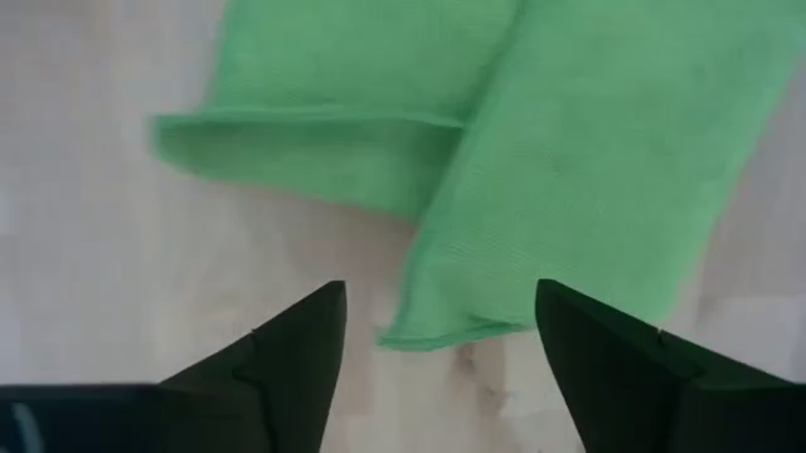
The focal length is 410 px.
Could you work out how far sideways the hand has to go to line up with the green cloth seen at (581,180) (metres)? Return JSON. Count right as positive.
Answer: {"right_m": 0.053}
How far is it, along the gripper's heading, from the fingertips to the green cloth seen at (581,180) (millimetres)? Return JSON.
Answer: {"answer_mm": 49}
